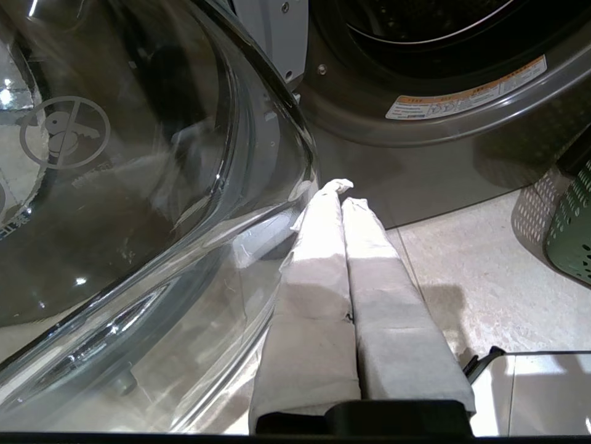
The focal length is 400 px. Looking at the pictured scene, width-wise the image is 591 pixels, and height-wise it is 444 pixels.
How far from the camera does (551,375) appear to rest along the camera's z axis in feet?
1.526

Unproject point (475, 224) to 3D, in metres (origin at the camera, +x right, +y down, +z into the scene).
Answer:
(0.388, 0.006, 0.841)

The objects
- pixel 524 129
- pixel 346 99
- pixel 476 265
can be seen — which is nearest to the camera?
pixel 346 99

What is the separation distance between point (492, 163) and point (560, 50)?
215 millimetres

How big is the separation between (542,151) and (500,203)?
160 millimetres

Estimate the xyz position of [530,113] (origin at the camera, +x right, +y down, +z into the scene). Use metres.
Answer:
(0.363, -0.168, 0.600)

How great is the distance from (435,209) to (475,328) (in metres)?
0.246

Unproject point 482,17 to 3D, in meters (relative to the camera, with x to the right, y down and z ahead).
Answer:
(0.278, -0.303, 0.581)

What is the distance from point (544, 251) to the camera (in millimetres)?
800

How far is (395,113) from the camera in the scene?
559mm

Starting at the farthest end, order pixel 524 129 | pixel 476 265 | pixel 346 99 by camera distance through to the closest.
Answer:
pixel 476 265, pixel 524 129, pixel 346 99

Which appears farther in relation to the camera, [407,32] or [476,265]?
[476,265]

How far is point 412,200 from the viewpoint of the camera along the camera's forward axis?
29.80 inches

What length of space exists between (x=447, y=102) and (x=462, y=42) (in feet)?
0.310

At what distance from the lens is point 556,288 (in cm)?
76.5

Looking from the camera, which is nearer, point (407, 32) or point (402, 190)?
point (407, 32)

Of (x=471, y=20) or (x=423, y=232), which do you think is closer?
(x=471, y=20)

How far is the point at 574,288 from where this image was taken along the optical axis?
0.763 meters

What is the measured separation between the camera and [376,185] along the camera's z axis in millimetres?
679

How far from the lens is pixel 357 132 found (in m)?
0.550

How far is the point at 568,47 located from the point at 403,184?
0.302m

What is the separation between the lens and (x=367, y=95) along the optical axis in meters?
0.523

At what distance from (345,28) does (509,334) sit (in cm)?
62.3
